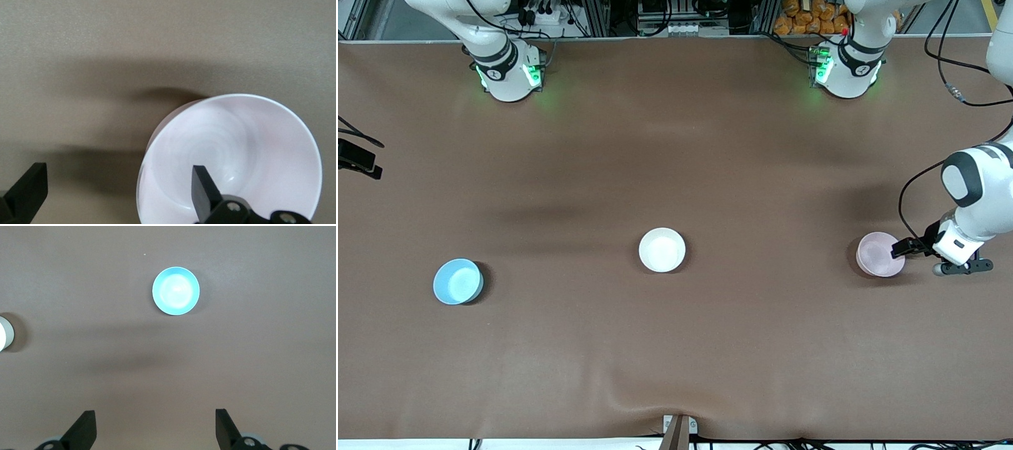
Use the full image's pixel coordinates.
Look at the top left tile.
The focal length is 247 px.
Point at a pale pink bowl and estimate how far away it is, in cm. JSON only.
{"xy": [247, 146], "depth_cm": 19.7}
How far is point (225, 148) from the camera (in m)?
0.197
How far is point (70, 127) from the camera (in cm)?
18.2
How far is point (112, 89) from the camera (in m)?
0.182
